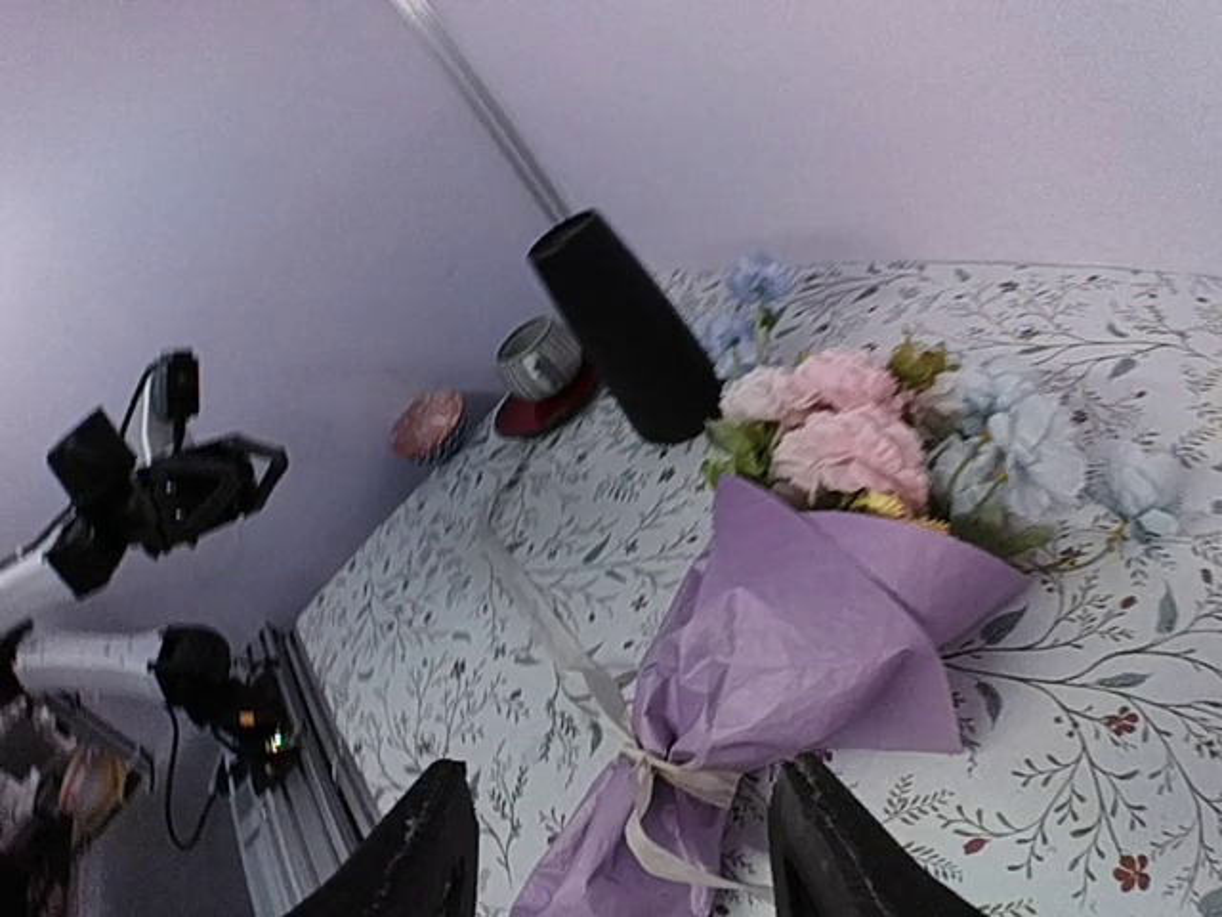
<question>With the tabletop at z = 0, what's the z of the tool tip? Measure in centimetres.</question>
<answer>24.7 cm</answer>
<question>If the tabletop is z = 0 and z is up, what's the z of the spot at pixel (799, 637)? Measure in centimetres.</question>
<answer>9.7 cm</answer>
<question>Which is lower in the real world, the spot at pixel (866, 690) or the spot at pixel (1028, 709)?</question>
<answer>the spot at pixel (1028, 709)</answer>
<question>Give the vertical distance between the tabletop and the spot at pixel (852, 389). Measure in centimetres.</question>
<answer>10.9 cm</answer>
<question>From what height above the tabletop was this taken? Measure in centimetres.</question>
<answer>33.2 cm</answer>
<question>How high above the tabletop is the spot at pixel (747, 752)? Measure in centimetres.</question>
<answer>6.8 cm</answer>
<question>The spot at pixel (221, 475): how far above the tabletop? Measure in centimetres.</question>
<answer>25.4 cm</answer>
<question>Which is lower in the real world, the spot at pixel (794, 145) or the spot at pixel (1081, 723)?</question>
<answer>the spot at pixel (1081, 723)</answer>
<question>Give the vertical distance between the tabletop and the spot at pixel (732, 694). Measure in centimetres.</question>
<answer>8.7 cm</answer>
